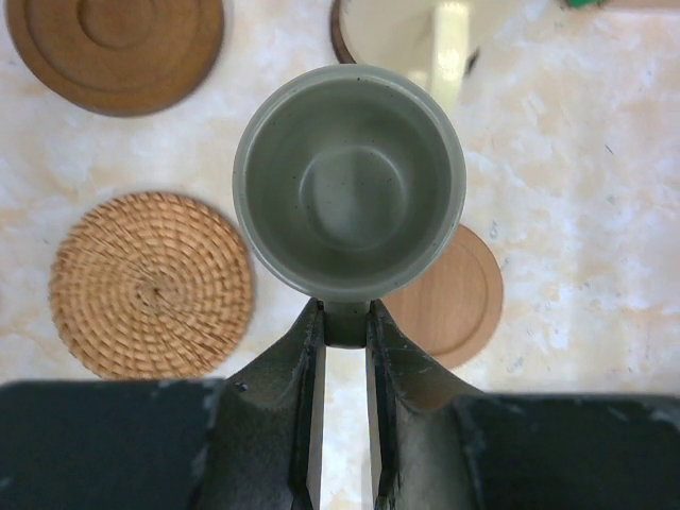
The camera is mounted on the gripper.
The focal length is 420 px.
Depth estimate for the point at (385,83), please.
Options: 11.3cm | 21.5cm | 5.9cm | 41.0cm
11.3cm
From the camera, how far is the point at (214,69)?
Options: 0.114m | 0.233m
0.233m
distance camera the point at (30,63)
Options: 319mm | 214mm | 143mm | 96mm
214mm
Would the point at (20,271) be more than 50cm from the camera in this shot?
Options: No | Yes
No
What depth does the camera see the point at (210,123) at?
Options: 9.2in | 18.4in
9.2in
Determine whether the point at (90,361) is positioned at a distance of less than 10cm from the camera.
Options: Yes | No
No
